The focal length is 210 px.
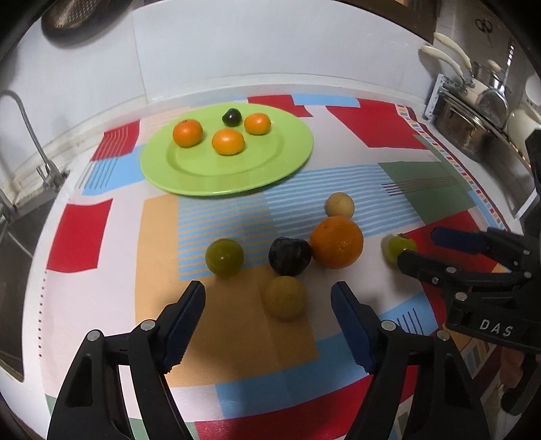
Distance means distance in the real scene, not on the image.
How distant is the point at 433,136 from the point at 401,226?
39.2 cm

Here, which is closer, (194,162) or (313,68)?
(194,162)

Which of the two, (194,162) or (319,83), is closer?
(194,162)

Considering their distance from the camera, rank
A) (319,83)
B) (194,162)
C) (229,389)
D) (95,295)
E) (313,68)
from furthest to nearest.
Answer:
(319,83)
(313,68)
(194,162)
(95,295)
(229,389)

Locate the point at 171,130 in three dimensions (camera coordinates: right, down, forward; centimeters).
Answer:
(-14.2, -14.6, 25.5)

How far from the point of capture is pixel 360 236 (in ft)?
0.451

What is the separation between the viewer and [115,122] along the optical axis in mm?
278

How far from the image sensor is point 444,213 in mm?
199

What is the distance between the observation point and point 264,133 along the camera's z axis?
258 millimetres

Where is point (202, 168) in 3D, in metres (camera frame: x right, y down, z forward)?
(-0.074, -0.069, 0.218)

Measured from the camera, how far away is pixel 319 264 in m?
0.159

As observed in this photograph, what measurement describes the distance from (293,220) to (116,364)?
167 mm

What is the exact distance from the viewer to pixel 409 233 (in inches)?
7.02

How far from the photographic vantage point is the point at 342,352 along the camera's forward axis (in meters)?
0.118

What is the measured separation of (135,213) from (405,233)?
0.917 feet

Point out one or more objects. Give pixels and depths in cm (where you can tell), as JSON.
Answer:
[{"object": "dark purple fruit", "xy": [289, 256], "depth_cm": 13.6}, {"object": "patterned tablecloth", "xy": [84, 233]}, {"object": "large orange", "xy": [336, 242], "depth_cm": 13.4}, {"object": "green fruit", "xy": [224, 258], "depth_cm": 13.6}, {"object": "pale tan ball-shaped fruit", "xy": [339, 204], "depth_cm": 16.9}, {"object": "yellowish round fruit", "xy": [285, 297], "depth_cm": 12.2}]

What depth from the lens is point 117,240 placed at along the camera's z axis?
6.50 inches

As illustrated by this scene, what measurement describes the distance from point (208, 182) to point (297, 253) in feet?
0.366
